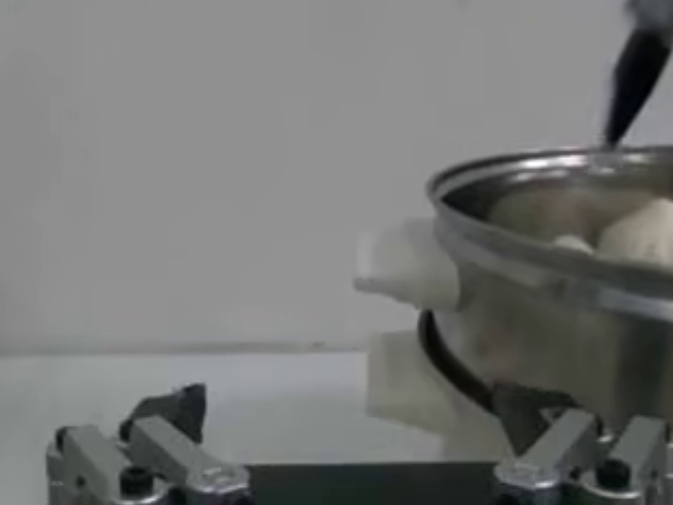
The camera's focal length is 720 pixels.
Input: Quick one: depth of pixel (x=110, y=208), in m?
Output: 0.668 metres
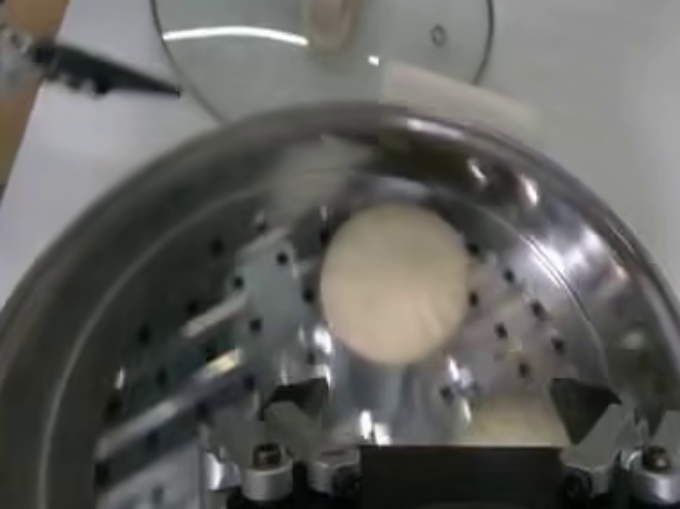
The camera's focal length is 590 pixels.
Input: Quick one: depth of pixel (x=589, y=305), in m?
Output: 0.278 metres
